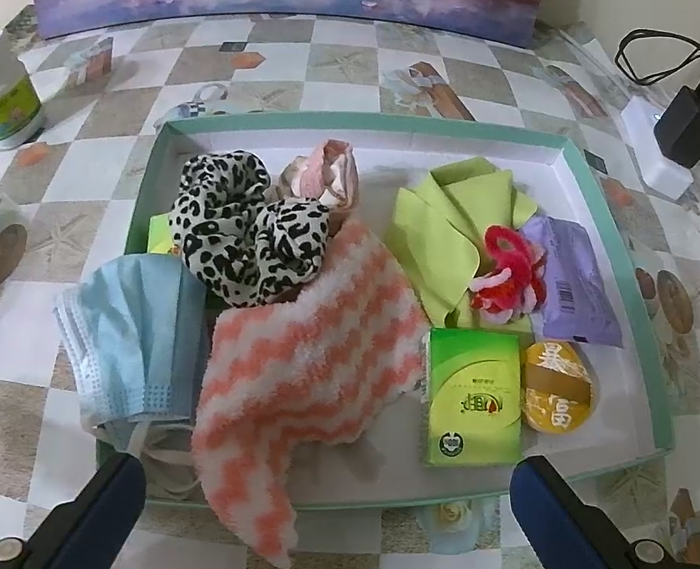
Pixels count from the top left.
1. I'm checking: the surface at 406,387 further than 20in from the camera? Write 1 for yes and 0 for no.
0
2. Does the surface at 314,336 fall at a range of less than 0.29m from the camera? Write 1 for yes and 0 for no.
1
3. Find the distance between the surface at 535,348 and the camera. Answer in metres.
0.217m
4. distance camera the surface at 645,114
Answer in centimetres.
35.2cm
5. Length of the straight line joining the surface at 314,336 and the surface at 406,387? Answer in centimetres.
7.1cm
